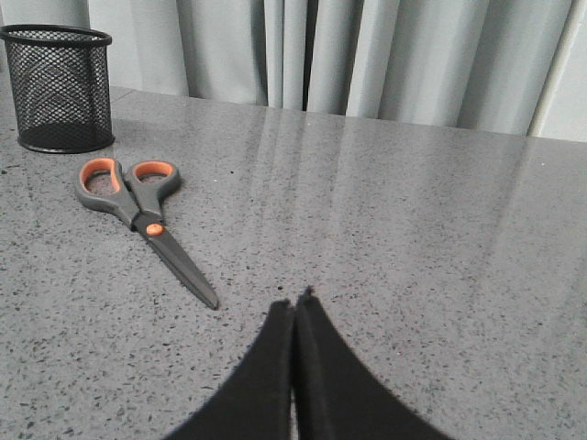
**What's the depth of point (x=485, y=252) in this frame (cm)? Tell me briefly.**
Point (x=485, y=252) appears at a camera distance of 32.4 cm.

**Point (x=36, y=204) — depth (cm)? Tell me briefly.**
The depth of point (x=36, y=204) is 31.7 cm.

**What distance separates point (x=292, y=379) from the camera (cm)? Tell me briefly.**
By my estimate, point (x=292, y=379) is 8.2 cm from the camera.

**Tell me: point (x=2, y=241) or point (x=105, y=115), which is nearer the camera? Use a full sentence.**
Of point (x=2, y=241) and point (x=105, y=115), the shallower in depth is point (x=2, y=241).

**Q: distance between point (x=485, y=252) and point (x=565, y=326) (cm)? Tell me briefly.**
Going straight from point (x=485, y=252) to point (x=565, y=326) covers 7.8 cm.

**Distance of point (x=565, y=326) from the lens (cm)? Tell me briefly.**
The distance between the lens and point (x=565, y=326) is 25.6 cm.

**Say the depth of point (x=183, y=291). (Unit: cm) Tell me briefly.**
Measured from the camera, point (x=183, y=291) is 24.7 cm away.

